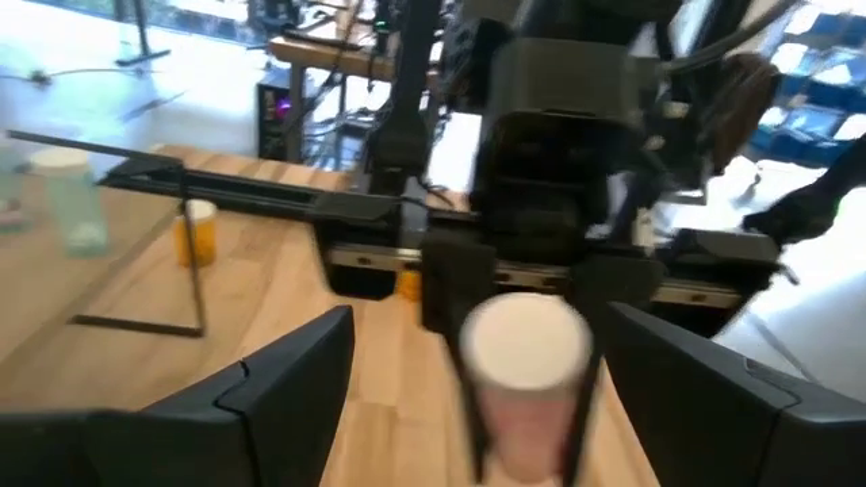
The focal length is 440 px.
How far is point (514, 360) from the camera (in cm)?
9.7
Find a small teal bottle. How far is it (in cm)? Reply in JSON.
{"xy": [61, 164], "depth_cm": 23.9}
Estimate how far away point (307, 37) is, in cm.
179.2
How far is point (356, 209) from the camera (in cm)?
17.0
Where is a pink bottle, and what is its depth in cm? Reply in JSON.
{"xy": [524, 338], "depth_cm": 9.9}
